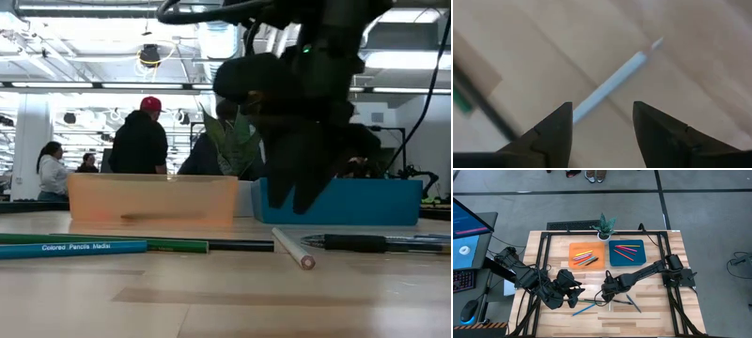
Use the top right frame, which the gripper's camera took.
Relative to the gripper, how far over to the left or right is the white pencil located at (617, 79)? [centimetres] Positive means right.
1.1
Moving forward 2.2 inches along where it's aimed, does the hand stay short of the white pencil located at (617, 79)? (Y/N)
N
